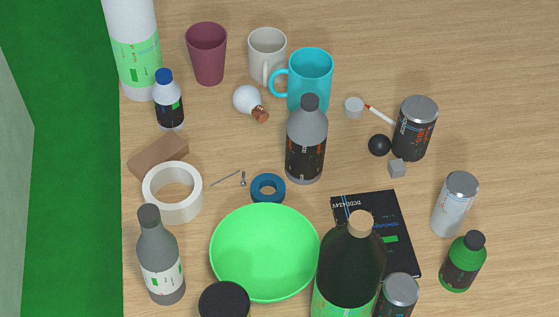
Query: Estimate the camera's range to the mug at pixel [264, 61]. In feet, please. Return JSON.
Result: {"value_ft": 4.2}
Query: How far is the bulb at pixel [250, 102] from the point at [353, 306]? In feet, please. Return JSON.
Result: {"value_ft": 1.6}
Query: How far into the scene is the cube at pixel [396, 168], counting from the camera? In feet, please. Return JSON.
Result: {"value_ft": 3.9}
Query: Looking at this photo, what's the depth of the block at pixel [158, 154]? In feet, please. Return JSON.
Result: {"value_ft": 3.9}
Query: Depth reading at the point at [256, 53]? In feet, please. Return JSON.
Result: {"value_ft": 4.2}
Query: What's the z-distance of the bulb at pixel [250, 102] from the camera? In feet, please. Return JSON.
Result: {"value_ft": 4.1}
